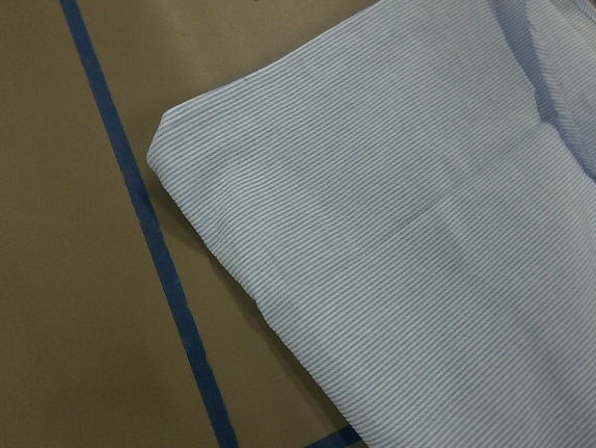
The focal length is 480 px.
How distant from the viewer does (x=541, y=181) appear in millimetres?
327

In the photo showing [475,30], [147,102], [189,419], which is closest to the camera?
[189,419]

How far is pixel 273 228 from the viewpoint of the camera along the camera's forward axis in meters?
0.27

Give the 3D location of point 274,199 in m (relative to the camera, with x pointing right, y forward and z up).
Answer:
(-0.013, 0.276, 0.014)

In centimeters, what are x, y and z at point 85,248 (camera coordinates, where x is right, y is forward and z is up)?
(-11.7, 26.5, -1.4)

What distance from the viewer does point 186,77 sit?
1.015ft

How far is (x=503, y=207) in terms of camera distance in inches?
12.40

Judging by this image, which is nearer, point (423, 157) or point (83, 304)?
point (83, 304)

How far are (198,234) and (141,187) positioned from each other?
0.05 m

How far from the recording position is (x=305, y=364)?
0.849 ft

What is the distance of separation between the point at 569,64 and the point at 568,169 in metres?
0.08

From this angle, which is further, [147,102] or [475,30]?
[475,30]

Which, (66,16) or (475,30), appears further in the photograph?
(475,30)

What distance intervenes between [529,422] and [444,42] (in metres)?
0.25

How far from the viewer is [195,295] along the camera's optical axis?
269mm

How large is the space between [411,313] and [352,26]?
19.2 centimetres

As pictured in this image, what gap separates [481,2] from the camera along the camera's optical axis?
14.26 inches

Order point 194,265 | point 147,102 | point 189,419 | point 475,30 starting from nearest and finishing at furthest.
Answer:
point 189,419 → point 194,265 → point 147,102 → point 475,30

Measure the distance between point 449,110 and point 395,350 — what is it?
0.565 feet

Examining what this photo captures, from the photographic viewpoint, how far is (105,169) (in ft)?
0.92

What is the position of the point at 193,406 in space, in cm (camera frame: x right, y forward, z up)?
(-5.5, 25.2, -9.6)

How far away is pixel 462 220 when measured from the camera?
307 mm

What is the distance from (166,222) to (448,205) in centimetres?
17.4
